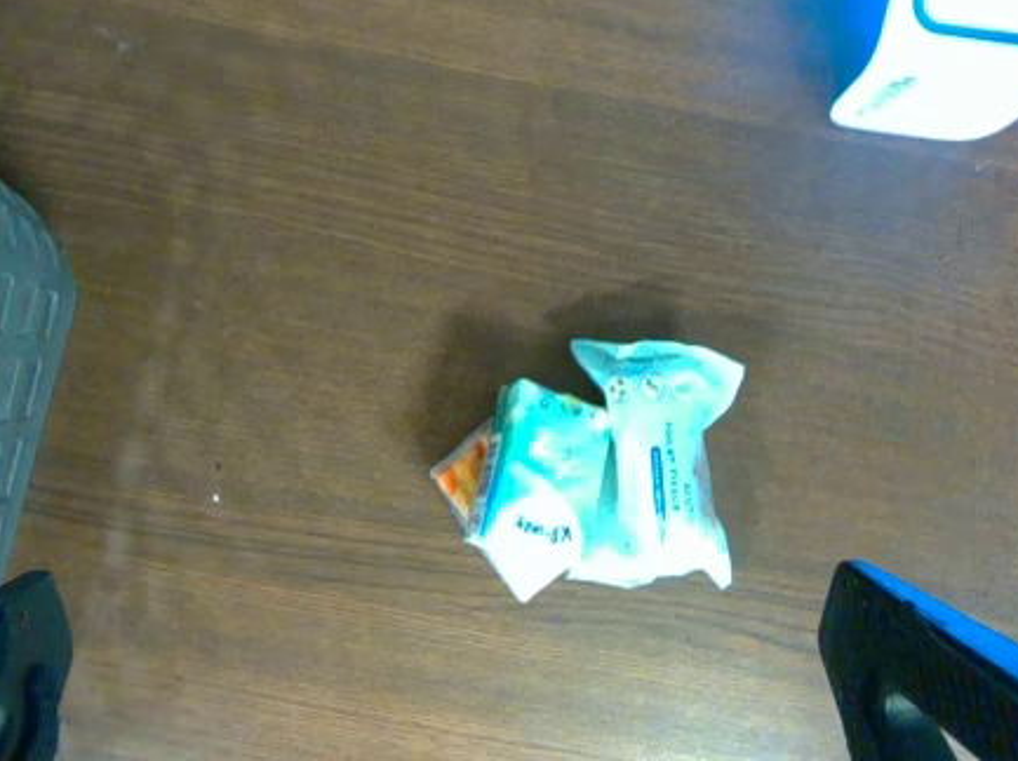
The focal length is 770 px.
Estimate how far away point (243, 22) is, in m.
0.403
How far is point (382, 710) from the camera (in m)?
0.378
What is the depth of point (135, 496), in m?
0.382
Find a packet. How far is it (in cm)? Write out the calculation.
Position in the image: (666, 381)
Opposite edges: (653, 579), (658, 342)
Apparent size = √((658 - 653)² + (579 - 342)²) = 237 px
Physical size ≈ 11.1 cm
Depth = focal length × physical size / apparent size = 770 × 11.1 / 237 = 36.1 cm
